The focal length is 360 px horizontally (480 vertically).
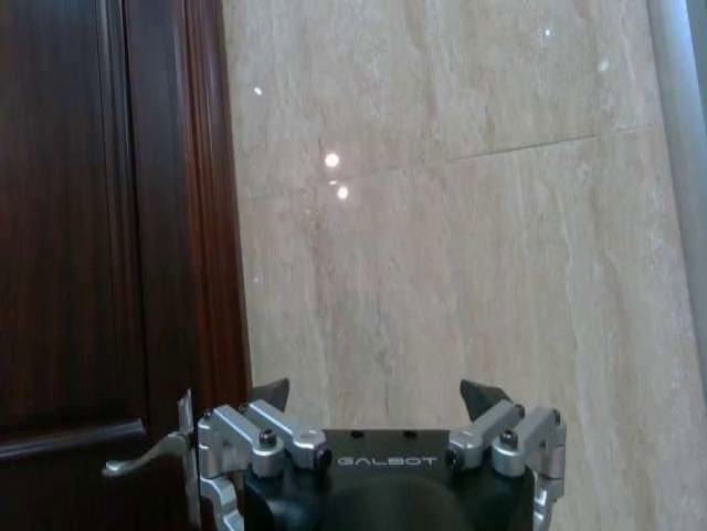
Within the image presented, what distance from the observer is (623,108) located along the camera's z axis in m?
0.406

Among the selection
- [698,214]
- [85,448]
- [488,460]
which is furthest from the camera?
[85,448]

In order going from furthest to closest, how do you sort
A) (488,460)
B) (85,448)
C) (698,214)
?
1. (85,448)
2. (698,214)
3. (488,460)

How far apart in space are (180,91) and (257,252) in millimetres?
168

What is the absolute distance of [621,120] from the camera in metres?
0.405

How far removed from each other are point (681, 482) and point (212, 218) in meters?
0.558

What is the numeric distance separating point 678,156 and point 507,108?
7.52 inches

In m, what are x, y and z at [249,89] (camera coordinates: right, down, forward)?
(-0.126, -0.164, 0.420)

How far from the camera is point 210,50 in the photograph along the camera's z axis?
0.405 m

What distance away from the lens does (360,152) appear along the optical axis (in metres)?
0.412

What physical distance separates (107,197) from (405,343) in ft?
1.508

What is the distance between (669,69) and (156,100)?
26.06 inches

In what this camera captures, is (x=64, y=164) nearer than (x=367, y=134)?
No

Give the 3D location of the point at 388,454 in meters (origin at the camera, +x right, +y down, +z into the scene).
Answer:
(0.012, 0.049, 0.128)

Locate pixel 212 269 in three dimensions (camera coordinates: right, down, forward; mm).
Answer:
(-159, -3, 395)

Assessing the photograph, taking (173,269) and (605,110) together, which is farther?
(173,269)

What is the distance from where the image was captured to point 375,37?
1.375 ft

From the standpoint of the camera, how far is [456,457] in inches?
4.81

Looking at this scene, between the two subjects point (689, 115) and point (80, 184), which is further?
point (80, 184)

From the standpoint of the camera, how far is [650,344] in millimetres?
390

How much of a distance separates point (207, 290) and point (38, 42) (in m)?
0.437

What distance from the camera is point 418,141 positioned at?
41.1 centimetres

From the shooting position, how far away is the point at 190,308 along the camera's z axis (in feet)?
1.323
